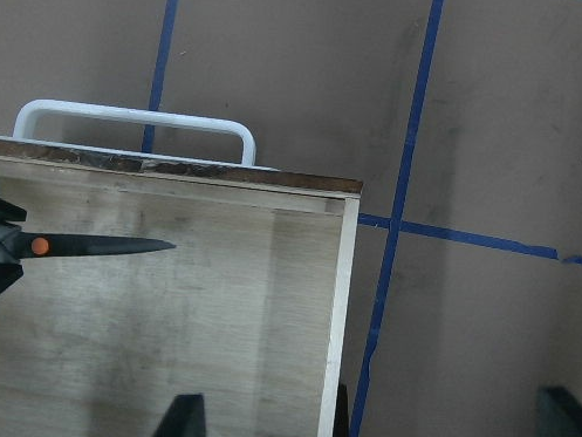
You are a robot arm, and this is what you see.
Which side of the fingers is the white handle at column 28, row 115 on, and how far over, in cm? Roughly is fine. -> 22 to the left
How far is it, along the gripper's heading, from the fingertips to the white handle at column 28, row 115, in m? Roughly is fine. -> 0.23
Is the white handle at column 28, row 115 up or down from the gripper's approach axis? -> up
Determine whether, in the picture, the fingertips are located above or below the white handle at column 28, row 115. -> below
